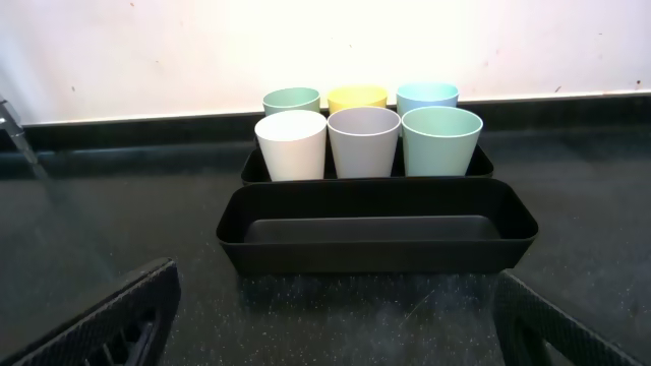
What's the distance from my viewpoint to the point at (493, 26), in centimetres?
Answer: It's 40.6 centimetres away.
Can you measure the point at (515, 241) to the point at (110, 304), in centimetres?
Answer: Approximately 25.6 centimetres.
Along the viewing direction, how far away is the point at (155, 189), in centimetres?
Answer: 42.8 centimetres or so.
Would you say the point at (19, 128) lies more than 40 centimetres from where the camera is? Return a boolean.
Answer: true
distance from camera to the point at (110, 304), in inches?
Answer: The depth is 2.8 inches.
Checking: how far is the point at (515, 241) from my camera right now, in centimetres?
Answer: I'd estimate 24.2 centimetres.
